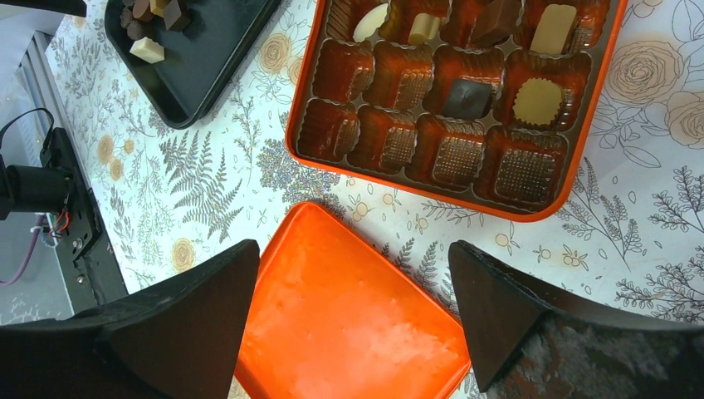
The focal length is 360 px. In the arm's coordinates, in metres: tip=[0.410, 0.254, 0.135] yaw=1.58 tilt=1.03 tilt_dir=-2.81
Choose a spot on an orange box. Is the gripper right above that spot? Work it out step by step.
Orange box: at (374, 74)
Going straight down, the gripper lands at: (437, 240)
Error right in the image ≈ -0.031 m
Error up in the image ≈ 0.115 m
Image right, in the arm's axes = (cos(yaw), sin(yaw)) = (cos(1.58), sin(1.58)) = (-0.009, 1.000)
Image up, in the arm's axes = (-sin(yaw), cos(yaw)) = (-1.000, -0.009)
Move = error right * image right + error up * image up = -0.031 * (-0.009, 1.000) + 0.115 * (-1.000, -0.009) = (-0.115, -0.032) m
New position = tip + move = (0.410, 0.254) + (-0.115, -0.032) = (0.295, 0.222) m
Distance to move = sqrt((-0.115)^2 + (-0.032)^2) = 0.119 m
Lined up (within 0.02 m)? 0.119 >= 0.02, so no
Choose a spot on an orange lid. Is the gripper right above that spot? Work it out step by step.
Orange lid: at (353, 337)
Going straight down, the gripper lands at: (437, 240)
Error right in the image ≈ -0.070 m
Error up in the image ≈ -0.077 m
Image right, in the arm's axes = (cos(yaw), sin(yaw)) = (cos(1.58), sin(1.58)) = (-0.009, 1.000)
Image up, in the arm's axes = (-sin(yaw), cos(yaw)) = (-1.000, -0.009)
Move = error right * image right + error up * image up = -0.070 * (-0.009, 1.000) + (-0.077) * (-1.000, -0.009) = (0.078, -0.069) m
New position = tip + move = (0.410, 0.254) + (0.078, -0.069) = (0.488, 0.185) m
Distance to move = sqrt(0.078^2 + (-0.069)^2) = 0.104 m
Lined up (within 0.02 m)? 0.104 >= 0.02, so no
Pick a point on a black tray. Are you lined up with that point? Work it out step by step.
Black tray: at (182, 82)
Going straight down, the gripper lands at: (437, 240)
Error right in the image ≈ -0.290 m
Error up in the image ≈ 0.178 m
Image right, in the arm's axes = (cos(yaw), sin(yaw)) = (cos(1.58), sin(1.58)) = (-0.009, 1.000)
Image up, in the arm's axes = (-sin(yaw), cos(yaw)) = (-1.000, -0.009)
Move = error right * image right + error up * image up = -0.290 * (-0.009, 1.000) + 0.178 * (-1.000, -0.009) = (-0.175, -0.292) m
New position = tip + move = (0.410, 0.254) + (-0.175, -0.292) = (0.235, -0.038) m
Distance to move = sqrt((-0.175)^2 + (-0.292)^2) = 0.340 m
Lined up (within 0.02 m)? 0.340 >= 0.02, so no
